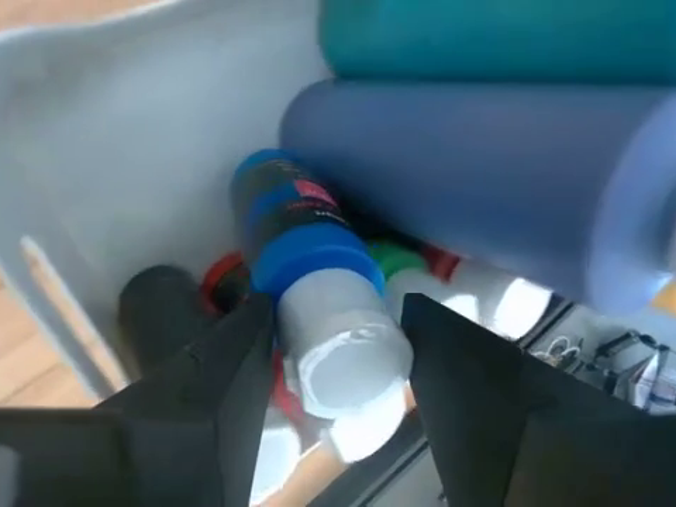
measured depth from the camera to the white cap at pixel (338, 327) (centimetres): 9
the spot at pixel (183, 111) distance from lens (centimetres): 17
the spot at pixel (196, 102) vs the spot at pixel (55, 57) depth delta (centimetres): 3
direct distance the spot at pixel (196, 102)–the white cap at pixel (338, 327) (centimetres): 12
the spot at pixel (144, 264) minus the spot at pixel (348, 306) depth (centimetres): 9
